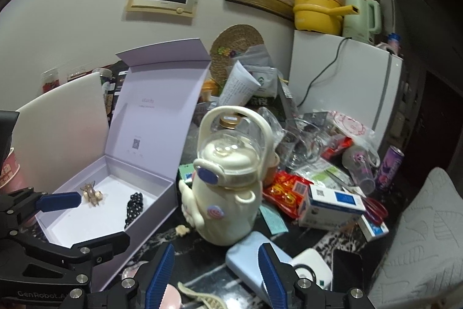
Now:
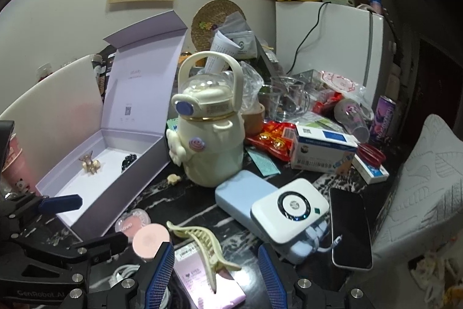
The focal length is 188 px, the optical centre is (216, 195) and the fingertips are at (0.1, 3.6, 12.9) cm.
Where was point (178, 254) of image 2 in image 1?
out of view
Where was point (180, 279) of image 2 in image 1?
out of view
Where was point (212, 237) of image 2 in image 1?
[225, 307]
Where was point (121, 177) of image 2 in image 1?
[129, 228]
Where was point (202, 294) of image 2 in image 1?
out of view
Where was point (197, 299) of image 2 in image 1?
out of view
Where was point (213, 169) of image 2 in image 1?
[226, 233]
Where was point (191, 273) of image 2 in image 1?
out of view
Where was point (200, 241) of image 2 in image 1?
[212, 308]
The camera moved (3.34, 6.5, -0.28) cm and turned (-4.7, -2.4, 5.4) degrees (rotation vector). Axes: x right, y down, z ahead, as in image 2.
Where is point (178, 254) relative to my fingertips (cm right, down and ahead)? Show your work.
Match in image 1: out of view, so can't triangulate
Depth by eye ≈ 21.0 cm
Right of the camera ≈ -4.5 cm
Down from the camera ≈ 6.8 cm
Offset = (right, down, depth) - fingertips = (-4.5, 6.8, 21.0) - (0.1, 3.6, 12.9) = (-4.6, 3.2, 8.1) cm
If I closed now, would that point be between the fingertips? no
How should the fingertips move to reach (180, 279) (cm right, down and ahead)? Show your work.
Match in image 1: out of view, so can't triangulate
Depth by eye ≈ 18.9 cm
Right of the camera ≈ -3.9 cm
Down from the camera ≈ 9.1 cm
Offset = (right, down, depth) - fingertips = (-3.9, 9.1, 18.9) - (0.1, 3.6, 12.9) = (-4.0, 5.5, 6.0) cm
If I closed now, would that point be between the fingertips? no
